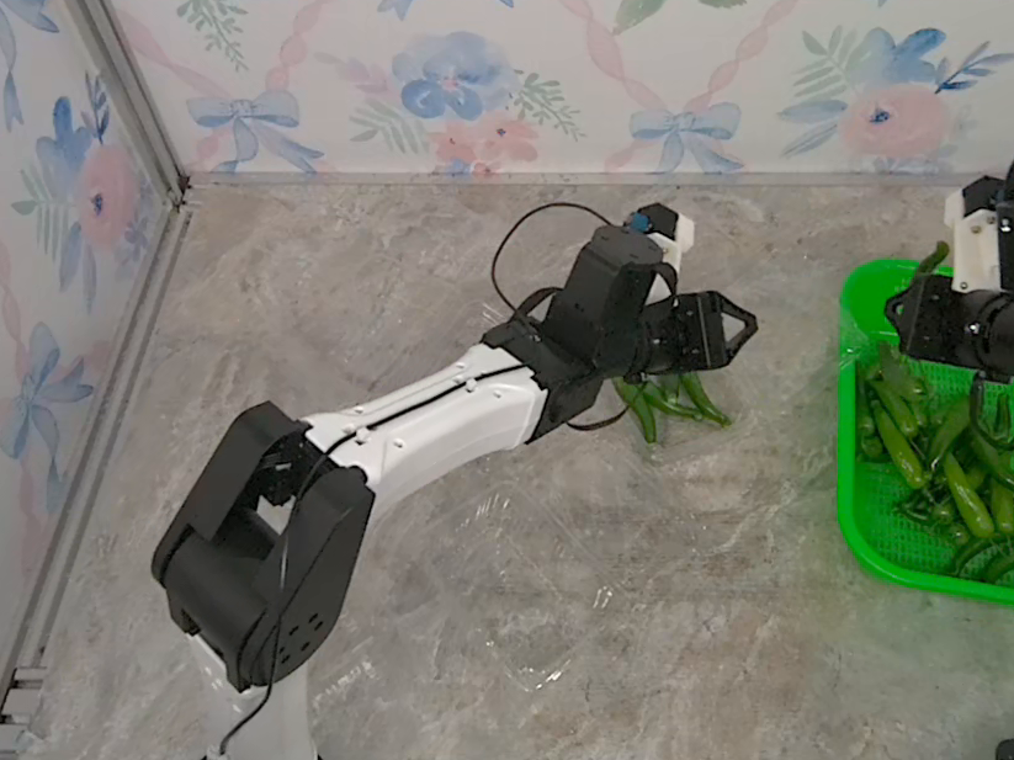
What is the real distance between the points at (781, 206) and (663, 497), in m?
0.453
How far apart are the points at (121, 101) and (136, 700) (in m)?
0.680
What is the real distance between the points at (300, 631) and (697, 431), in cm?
59.9
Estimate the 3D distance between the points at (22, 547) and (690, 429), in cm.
69.8
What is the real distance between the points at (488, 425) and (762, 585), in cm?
45.2
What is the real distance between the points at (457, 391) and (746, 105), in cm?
72.7
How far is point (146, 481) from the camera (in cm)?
96.3
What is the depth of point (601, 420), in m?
0.621
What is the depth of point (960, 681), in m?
0.837
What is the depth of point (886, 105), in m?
1.183
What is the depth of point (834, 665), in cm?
84.7
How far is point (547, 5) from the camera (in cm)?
106.5
